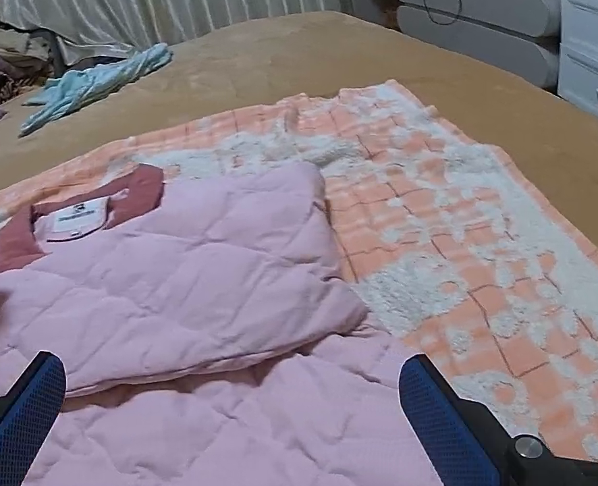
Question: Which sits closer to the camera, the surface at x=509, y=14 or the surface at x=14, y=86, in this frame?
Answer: surface at x=509, y=14

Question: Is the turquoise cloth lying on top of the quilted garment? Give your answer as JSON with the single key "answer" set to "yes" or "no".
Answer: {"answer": "no"}

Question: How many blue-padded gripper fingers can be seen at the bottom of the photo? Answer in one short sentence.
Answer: There are two blue-padded gripper fingers.

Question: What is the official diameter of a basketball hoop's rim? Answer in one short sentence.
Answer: A basketball hoop's rim is 18 inches (about 46 cm) across.

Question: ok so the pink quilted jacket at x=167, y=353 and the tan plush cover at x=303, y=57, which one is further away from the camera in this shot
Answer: tan plush cover

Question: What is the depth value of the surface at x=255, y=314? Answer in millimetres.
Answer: 267

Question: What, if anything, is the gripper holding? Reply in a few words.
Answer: Nothing, it is open

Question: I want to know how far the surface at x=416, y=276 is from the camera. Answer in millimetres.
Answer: 322

